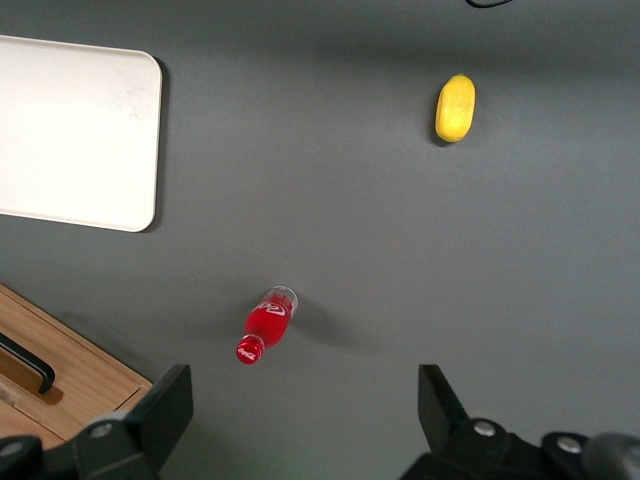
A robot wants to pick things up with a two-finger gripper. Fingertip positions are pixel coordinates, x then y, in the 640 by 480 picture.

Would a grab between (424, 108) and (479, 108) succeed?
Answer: Yes

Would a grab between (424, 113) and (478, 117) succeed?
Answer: Yes

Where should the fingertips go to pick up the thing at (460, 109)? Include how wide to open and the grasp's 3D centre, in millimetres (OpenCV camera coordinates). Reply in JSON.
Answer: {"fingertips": [[428, 107], [475, 111]], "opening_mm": 65, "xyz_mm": [178, -183, 536]}

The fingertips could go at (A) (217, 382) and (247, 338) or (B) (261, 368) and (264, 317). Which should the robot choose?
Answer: B

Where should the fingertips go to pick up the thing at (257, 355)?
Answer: [[236, 332], [272, 352]]

